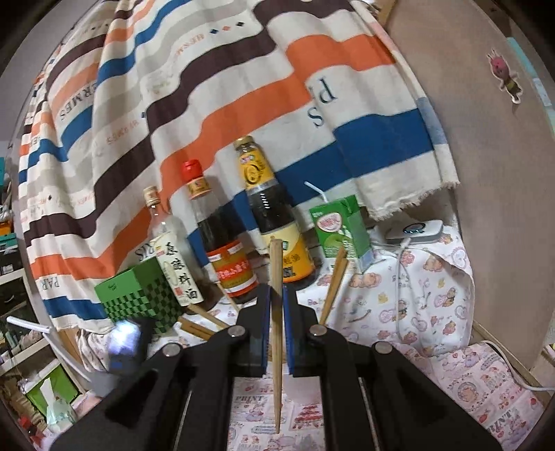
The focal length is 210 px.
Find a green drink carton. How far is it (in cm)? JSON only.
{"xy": [342, 228], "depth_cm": 27.6}
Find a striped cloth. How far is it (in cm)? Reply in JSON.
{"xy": [207, 86], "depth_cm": 27.9}
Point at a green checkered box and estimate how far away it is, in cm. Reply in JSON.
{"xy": [140, 298], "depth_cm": 30.8}
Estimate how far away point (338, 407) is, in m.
0.041
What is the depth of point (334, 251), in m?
0.303
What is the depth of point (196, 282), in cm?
35.2
